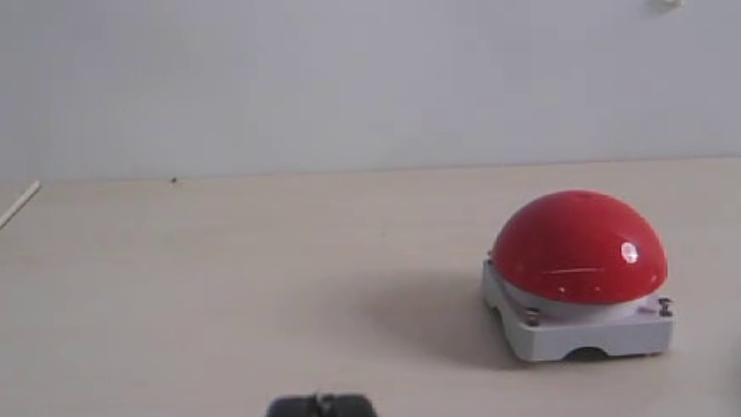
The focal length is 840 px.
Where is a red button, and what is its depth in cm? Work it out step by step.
Pixel: (572, 246)
Edges: (494, 246), (661, 246)
Span in pixels = 661 - 494 = 167 px
Physical span ≈ 8.7 cm
Distance from the camera = focal length × physical span / span in pixels = 840 × 8.7 / 167 = 43.8 cm
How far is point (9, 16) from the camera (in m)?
0.677
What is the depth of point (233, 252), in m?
0.605
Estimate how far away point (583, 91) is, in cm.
66.1
